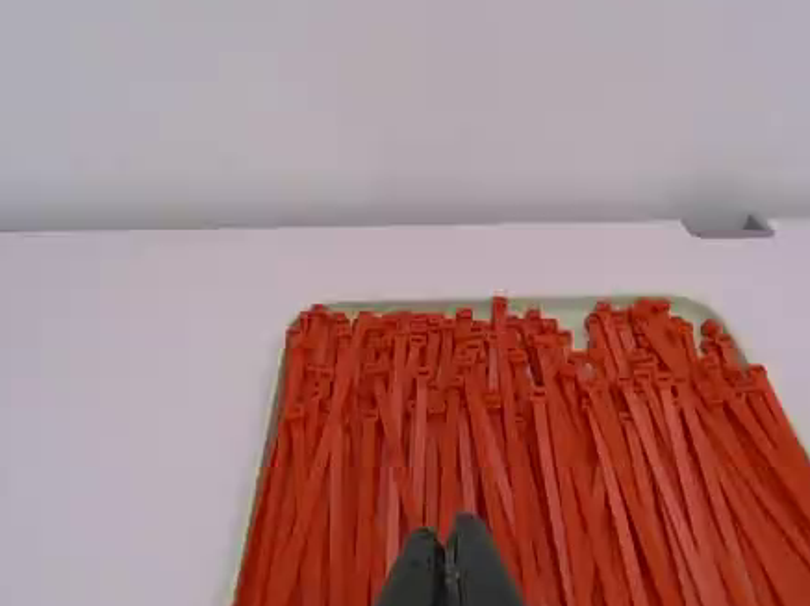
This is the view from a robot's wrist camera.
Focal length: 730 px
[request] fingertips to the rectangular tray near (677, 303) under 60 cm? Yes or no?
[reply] Yes
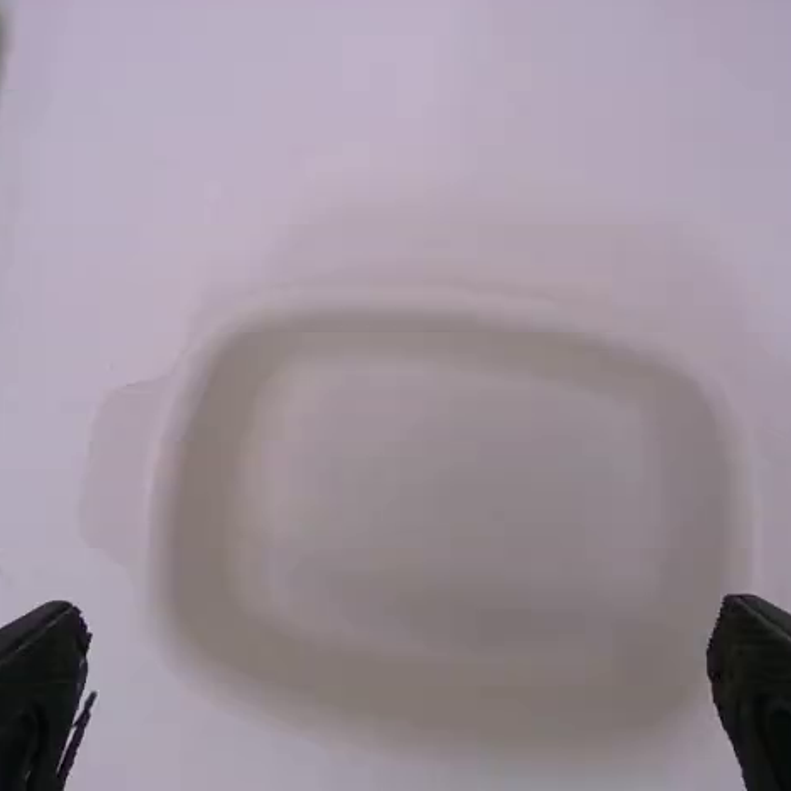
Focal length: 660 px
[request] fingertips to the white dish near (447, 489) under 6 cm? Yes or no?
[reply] No
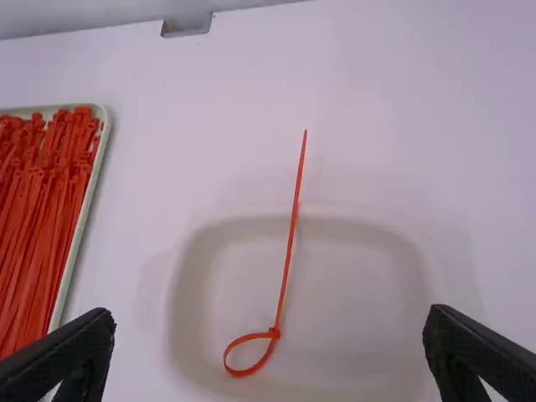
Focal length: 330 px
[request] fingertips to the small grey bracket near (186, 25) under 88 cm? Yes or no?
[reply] Yes
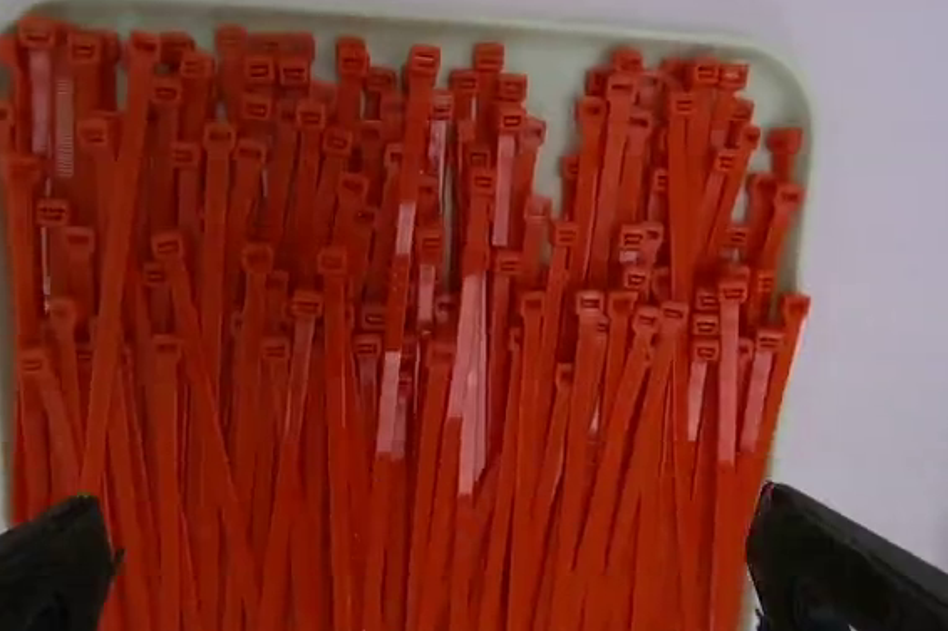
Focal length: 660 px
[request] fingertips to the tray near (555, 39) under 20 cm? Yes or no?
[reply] Yes
